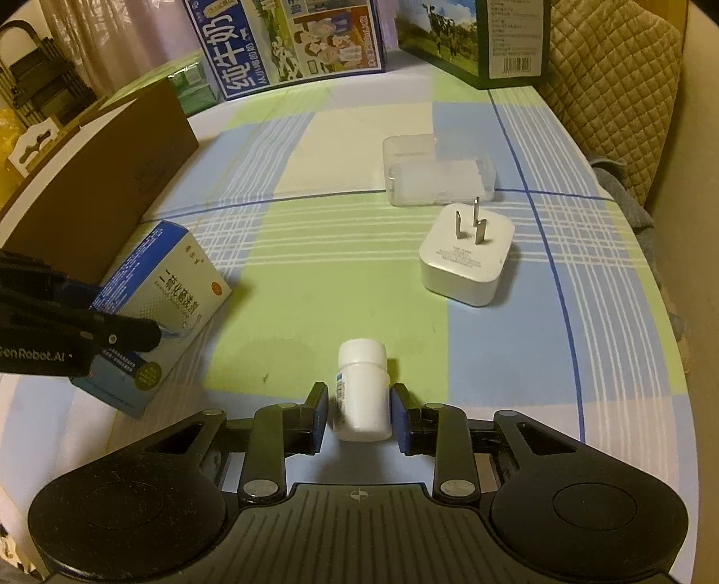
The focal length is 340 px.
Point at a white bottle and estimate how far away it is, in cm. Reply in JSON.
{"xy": [363, 389], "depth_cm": 13.3}
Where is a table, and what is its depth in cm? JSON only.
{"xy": [607, 270], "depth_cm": 19.2}
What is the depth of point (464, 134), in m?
0.30
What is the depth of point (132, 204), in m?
0.30
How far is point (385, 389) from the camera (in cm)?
13.8
